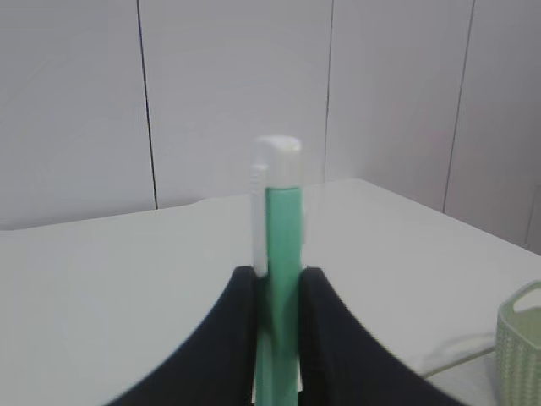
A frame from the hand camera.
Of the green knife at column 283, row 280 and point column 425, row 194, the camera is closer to the green knife at column 283, row 280.
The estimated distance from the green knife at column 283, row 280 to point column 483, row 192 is 129 centimeters.
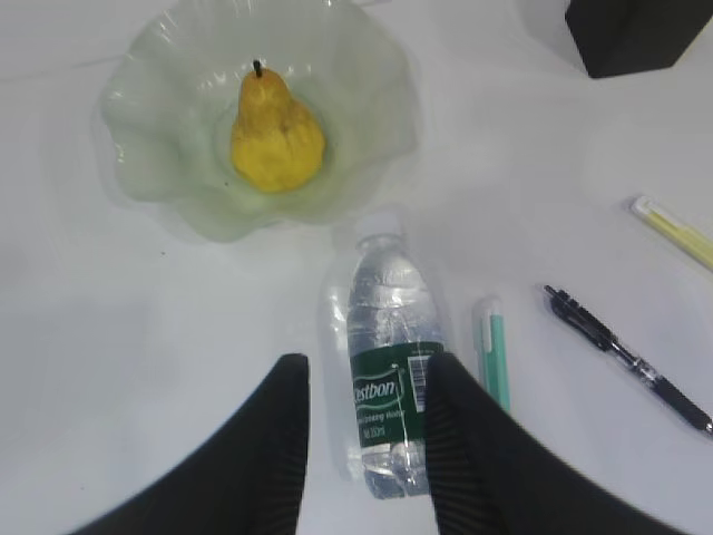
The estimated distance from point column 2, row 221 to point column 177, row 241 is 13 centimeters.
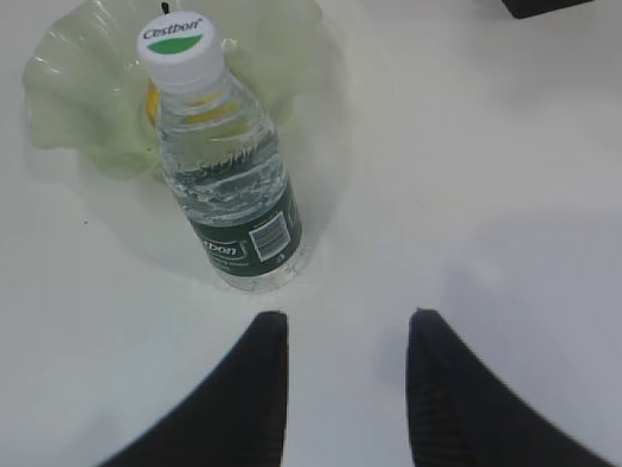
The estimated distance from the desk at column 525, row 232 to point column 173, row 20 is 24 centimeters.
